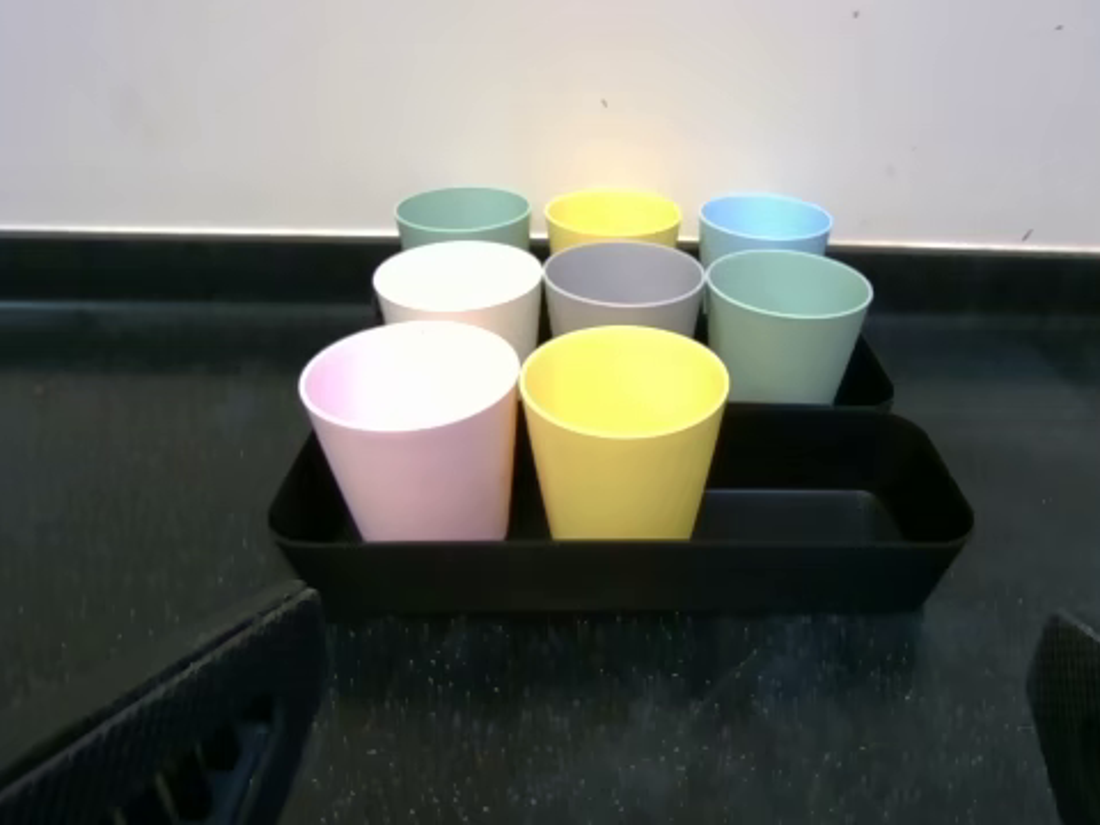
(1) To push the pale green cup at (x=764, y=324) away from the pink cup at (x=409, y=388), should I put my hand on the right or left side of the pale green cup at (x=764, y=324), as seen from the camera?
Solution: left
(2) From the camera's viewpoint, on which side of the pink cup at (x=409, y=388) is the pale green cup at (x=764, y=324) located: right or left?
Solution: right
